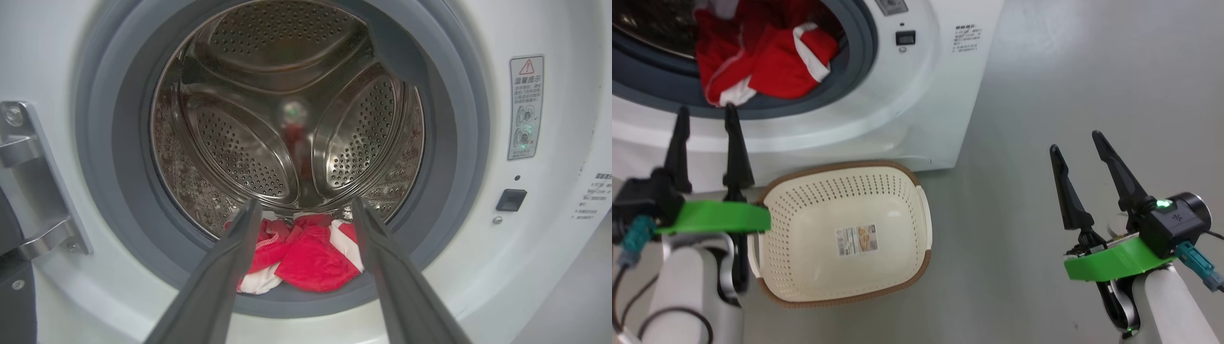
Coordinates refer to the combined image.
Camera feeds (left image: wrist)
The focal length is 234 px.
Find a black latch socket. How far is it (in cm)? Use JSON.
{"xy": [510, 200], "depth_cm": 19.7}
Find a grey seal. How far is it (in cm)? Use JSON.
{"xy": [129, 214], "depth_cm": 19.2}
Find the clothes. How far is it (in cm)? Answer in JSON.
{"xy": [311, 258], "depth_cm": 28.1}
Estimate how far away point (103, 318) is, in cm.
22.3
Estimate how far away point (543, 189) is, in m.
0.189
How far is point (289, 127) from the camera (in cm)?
50.8
